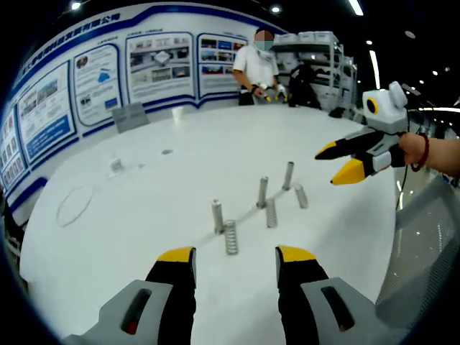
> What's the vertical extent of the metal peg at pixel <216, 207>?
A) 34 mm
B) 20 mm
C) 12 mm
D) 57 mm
D)
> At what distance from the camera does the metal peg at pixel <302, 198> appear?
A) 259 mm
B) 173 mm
A)
